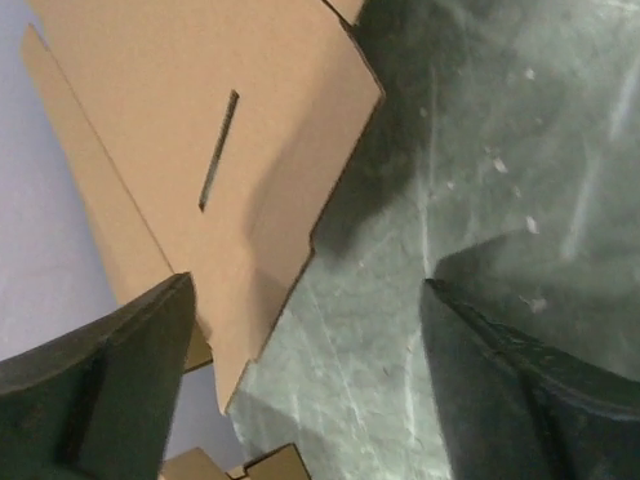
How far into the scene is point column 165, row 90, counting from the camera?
About 7.6 inches.
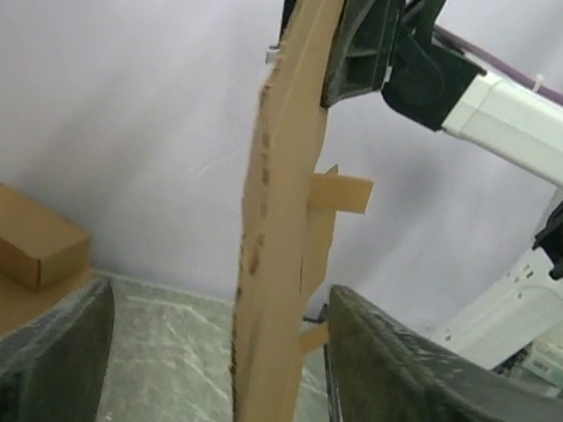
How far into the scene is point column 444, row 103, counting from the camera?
About 17.1 inches.
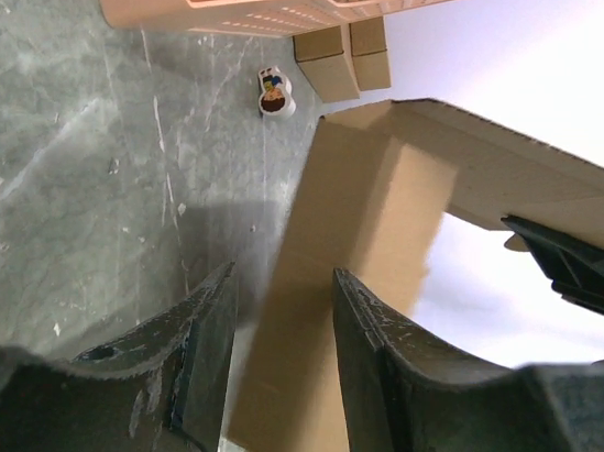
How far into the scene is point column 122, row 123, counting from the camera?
About 7.8 inches.
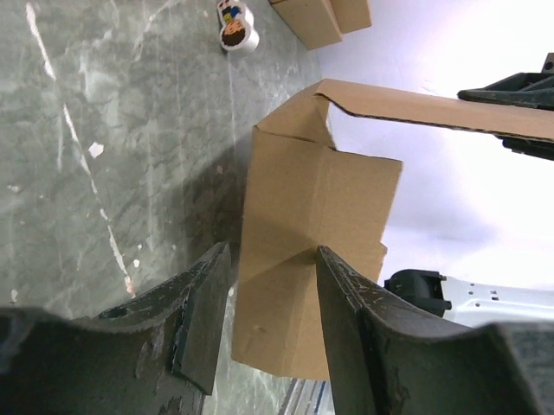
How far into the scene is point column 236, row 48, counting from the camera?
About 11.3 inches.
